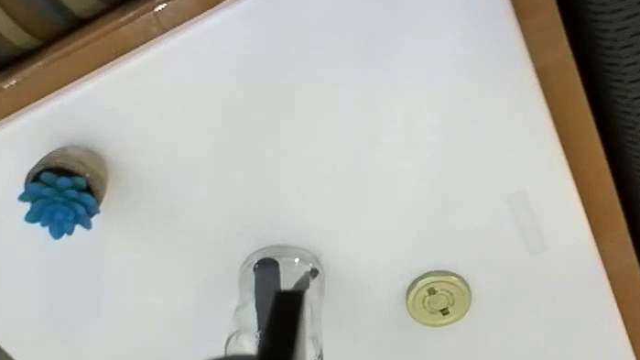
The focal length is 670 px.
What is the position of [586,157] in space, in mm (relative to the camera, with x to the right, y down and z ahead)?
(259, -23, 641)

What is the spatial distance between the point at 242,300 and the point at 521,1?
1.225ft

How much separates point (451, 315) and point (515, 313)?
0.07 metres

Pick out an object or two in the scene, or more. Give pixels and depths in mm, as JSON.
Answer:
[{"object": "flowerpot", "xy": [73, 168], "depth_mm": 571}]

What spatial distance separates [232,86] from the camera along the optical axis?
58.0cm

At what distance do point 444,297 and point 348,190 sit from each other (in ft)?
0.52

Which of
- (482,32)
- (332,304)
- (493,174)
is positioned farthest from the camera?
(332,304)

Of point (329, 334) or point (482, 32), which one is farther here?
point (329, 334)

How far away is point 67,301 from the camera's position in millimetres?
696

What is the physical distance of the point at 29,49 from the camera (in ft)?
2.10

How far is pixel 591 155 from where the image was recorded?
641 millimetres

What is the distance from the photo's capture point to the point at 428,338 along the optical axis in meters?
0.71

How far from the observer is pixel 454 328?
0.70 metres

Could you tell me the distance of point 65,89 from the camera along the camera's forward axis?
1.966ft

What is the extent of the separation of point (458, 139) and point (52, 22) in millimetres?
368

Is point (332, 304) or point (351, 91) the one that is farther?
point (332, 304)

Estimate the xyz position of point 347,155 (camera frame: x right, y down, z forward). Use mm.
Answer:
(25, -22, 607)

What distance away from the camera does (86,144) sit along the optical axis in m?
0.61
